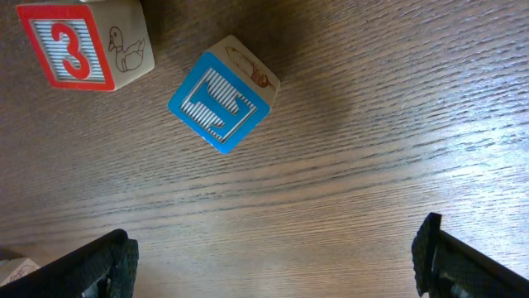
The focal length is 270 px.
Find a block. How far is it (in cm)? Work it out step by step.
Location: (223, 99)
Endpoints: (195, 66), (256, 124)
Apparent size = sqrt((256 - 195)^2 + (124 - 66)^2) = 84 px
Real size: about 2.9 cm
Depth = focal length * real size / apparent size = 270 * 2.9 / 84 = 9.3 cm
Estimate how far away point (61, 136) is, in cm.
16.5
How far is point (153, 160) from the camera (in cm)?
16.1
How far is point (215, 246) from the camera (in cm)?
19.6
